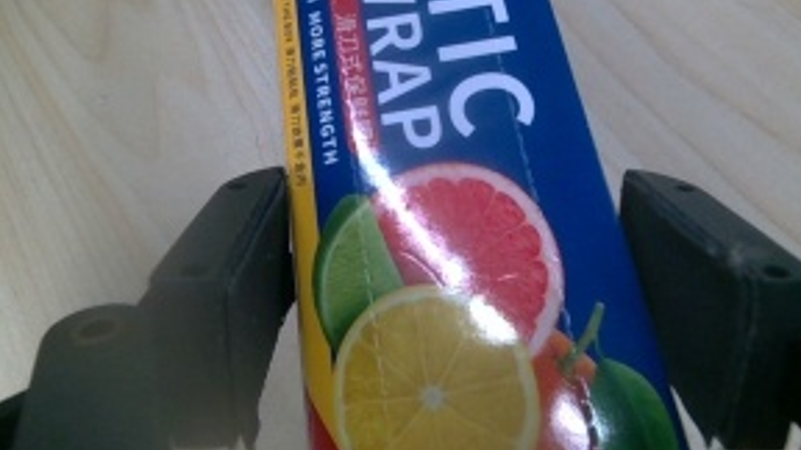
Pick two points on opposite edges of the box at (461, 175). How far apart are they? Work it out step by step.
Physical span ~ 4.6 cm
Endpoints: (292, 189), (600, 164)
Span in the image = sqrt((600 - 292)**2 + (189 - 164)**2) = 309 px
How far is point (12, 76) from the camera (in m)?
0.18
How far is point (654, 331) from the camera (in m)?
0.08
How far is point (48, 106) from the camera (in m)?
0.18
